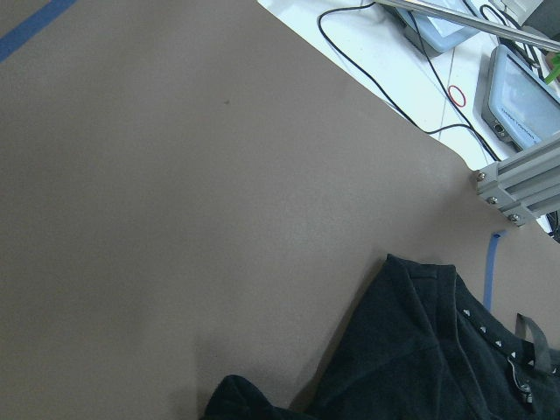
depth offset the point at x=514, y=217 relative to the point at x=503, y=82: -0.318 m
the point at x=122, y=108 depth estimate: 0.252 m
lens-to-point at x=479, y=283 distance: 0.362 m
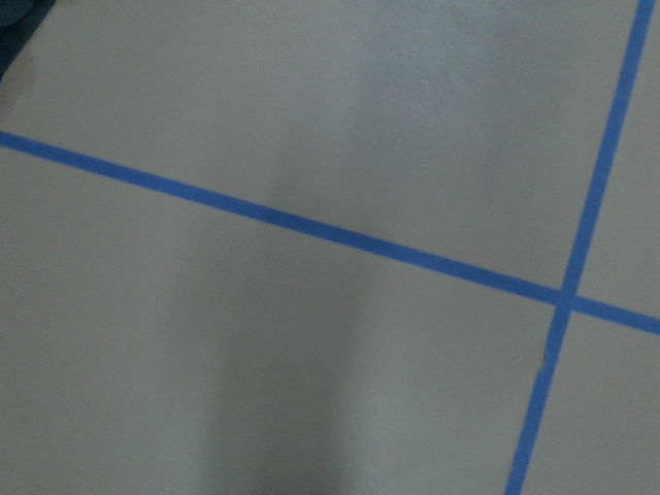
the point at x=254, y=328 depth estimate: 0.308 m
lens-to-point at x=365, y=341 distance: 0.305 m
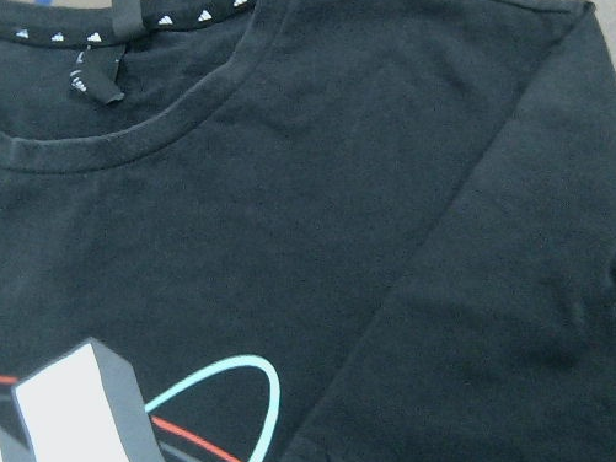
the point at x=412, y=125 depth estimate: 0.245 m
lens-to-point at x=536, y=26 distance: 0.251 m
